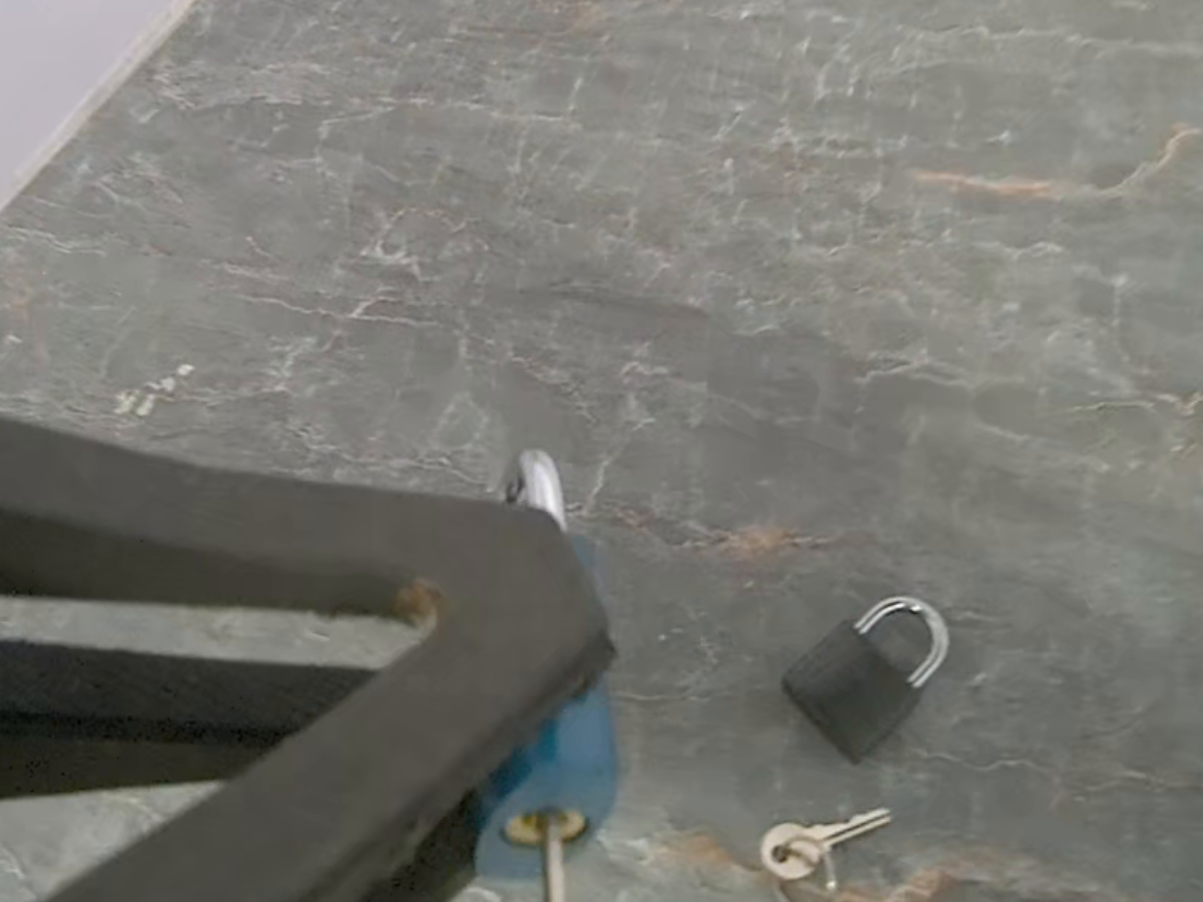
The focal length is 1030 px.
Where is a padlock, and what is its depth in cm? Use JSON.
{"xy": [856, 694], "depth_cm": 31.6}
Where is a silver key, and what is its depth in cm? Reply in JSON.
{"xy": [795, 846], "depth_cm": 30.6}
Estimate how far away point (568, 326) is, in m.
0.420
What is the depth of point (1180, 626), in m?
0.318
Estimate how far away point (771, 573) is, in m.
0.352
